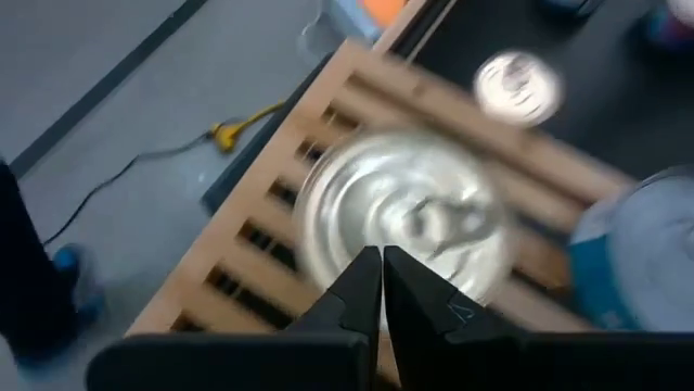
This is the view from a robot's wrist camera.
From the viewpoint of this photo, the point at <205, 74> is 1.356 metres away.
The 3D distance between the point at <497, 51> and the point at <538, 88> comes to 0.091 metres.
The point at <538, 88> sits 0.354 metres from the camera.
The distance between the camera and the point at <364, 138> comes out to 0.139 metres.
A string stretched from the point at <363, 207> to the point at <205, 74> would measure 1.433 metres.
